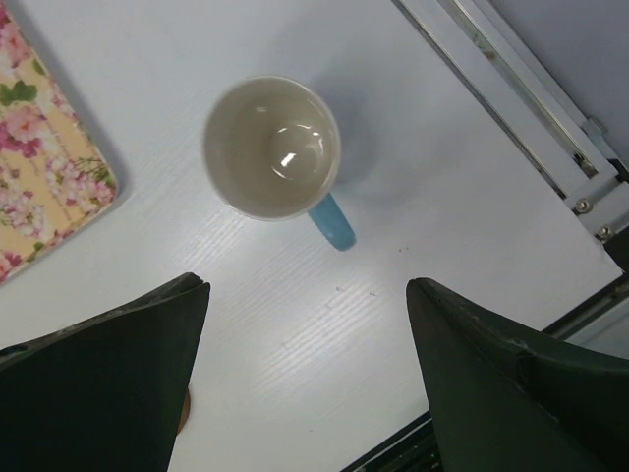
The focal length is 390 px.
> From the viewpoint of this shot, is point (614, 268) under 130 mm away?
No.
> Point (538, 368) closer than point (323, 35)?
Yes.
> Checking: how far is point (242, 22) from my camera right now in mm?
Approx. 307 mm.
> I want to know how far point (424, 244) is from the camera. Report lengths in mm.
Approx. 321 mm.
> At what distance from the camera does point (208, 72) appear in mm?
Approx. 317 mm.
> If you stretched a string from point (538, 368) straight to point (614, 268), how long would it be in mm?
Approx. 319 mm.
